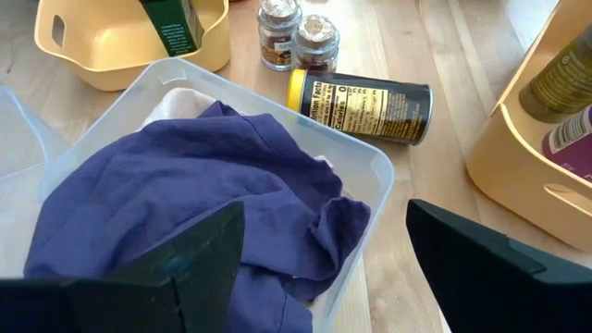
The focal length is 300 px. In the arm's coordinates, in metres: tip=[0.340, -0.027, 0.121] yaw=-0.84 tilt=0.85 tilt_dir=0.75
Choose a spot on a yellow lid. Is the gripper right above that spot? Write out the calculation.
Yellow lid: pixel (299, 73)
Spot straight below the gripper: (313, 261)
Error right in the image ≈ -0.008 m
Error up in the image ≈ 0.139 m
Image right, in the arm's axes = (cos(yaw), sin(yaw)) = (cos(-0.84), sin(-0.84)) = (0.667, -0.745)
Image up, in the arm's axes = (-sin(yaw), cos(yaw)) = (0.745, 0.667)
Move = error right × image right + error up × image up = -0.008 × (0.667, -0.745) + 0.139 × (0.745, 0.667) = (0.098, 0.099) m
Goal = tip + move = (0.340, -0.027) + (0.098, 0.099) = (0.438, 0.072) m
Length of the move = √(0.098² + 0.099²) = 0.139 m
Lined up (within 0.02 m)? 0.139 ≥ 0.02, so no
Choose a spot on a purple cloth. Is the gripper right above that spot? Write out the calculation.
Purple cloth: pixel (213, 160)
Spot straight below the gripper: (313, 261)
Error right in the image ≈ -0.061 m
Error up in the image ≈ 0.055 m
Image right, in the arm's axes = (cos(yaw), sin(yaw)) = (cos(-0.84), sin(-0.84)) = (0.667, -0.745)
Image up, in the arm's axes = (-sin(yaw), cos(yaw)) = (0.745, 0.667)
Move = error right × image right + error up × image up = -0.061 × (0.667, -0.745) + 0.055 × (0.745, 0.667) = (0.000, 0.082) m
Goal = tip + move = (0.340, -0.027) + (0.000, 0.082) = (0.340, 0.055) m
Length of the move = √(0.000² + 0.082²) = 0.082 m
Lined up (within 0.02 m)? 0.082 ≥ 0.02, so no
